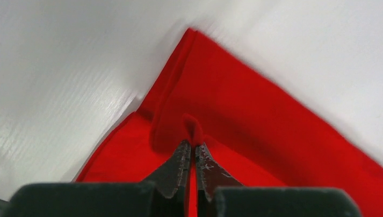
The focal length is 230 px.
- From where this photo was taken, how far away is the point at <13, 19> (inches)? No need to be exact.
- 6in.
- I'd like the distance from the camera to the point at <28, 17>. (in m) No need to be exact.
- 0.15m.
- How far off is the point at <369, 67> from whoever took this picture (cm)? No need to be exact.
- 20cm.
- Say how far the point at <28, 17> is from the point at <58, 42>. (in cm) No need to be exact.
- 2cm.
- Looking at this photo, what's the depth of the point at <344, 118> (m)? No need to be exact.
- 0.22m.
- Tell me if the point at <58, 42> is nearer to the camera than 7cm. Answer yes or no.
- No.
